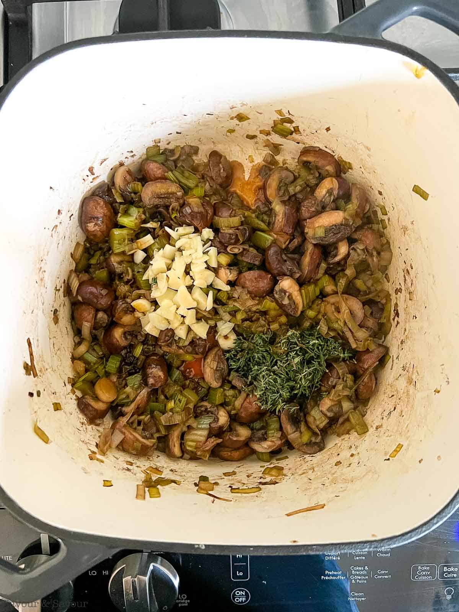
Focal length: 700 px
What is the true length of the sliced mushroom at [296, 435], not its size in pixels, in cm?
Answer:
3 centimetres.
